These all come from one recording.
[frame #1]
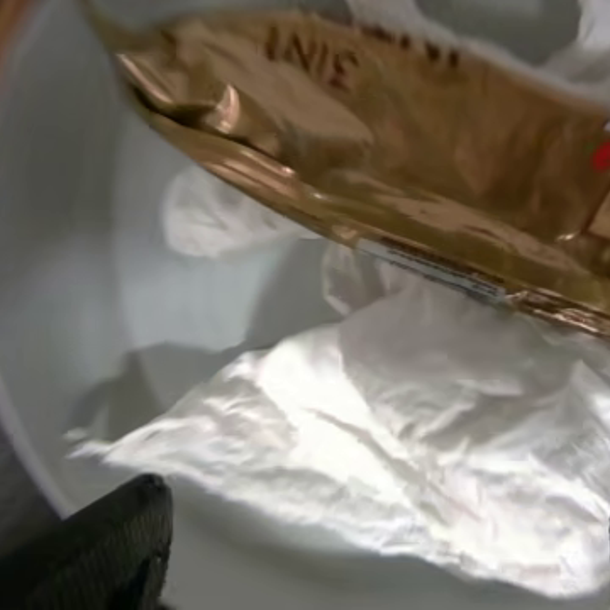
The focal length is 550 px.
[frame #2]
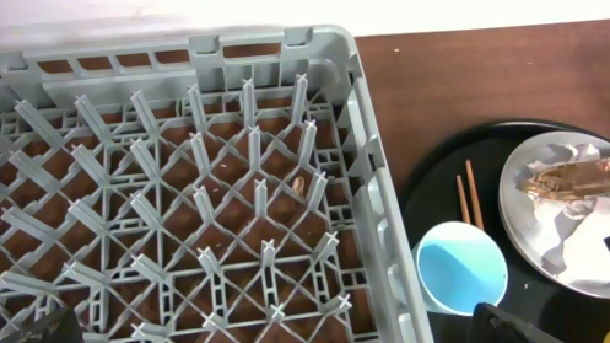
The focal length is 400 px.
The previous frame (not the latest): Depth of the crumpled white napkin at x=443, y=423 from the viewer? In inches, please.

4.8 inches.

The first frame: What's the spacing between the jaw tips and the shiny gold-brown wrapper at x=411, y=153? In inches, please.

2.5 inches.

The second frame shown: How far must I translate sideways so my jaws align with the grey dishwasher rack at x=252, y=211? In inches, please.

Left 1.1 inches.

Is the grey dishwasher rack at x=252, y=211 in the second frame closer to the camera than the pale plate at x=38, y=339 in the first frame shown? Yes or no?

No.

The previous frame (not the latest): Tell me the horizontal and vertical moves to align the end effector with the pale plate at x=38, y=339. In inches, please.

Left 3.4 inches, up 0.3 inches.

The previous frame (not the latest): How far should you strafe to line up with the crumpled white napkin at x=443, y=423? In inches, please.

Right 0.5 inches.

